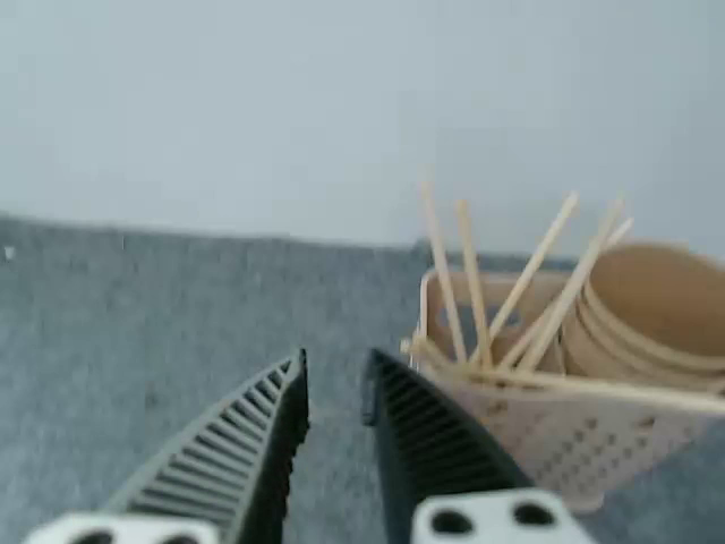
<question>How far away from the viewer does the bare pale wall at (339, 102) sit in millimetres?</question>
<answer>about 409 mm</answer>
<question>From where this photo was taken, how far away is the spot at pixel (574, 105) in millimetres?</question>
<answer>about 396 mm</answer>
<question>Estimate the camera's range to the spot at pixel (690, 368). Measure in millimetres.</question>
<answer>about 219 mm</answer>
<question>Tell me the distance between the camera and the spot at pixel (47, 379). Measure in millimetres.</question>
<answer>about 400 mm</answer>
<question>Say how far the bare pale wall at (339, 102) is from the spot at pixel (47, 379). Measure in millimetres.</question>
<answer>about 316 mm</answer>
